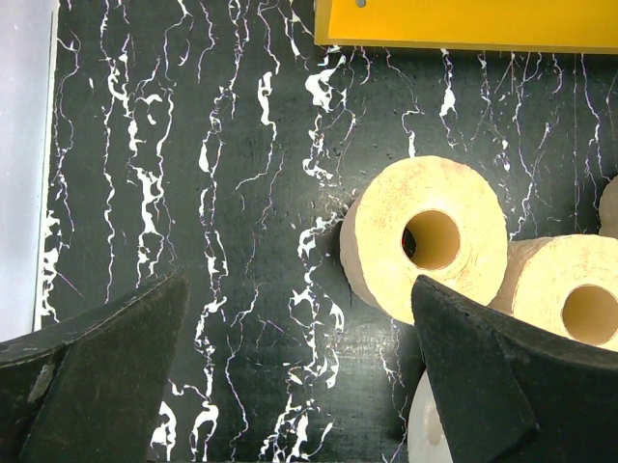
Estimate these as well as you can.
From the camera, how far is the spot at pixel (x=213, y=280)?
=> 35.3 cm.
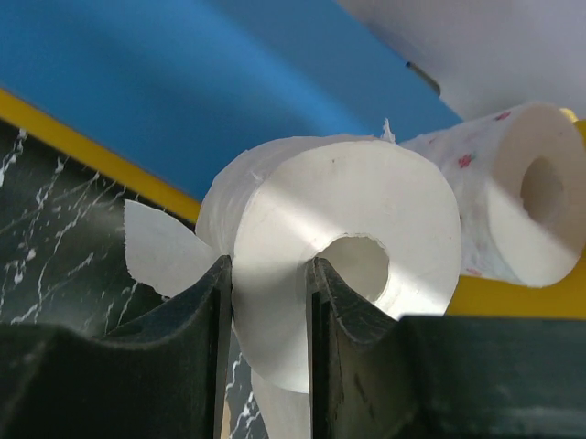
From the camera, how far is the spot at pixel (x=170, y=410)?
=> 6.6 cm.
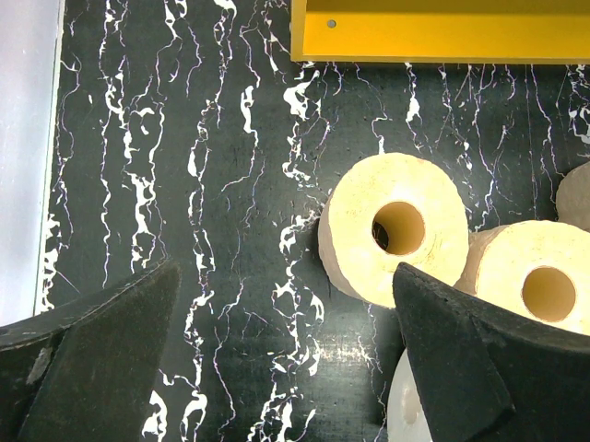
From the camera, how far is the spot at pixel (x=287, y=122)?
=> 38.2 cm.
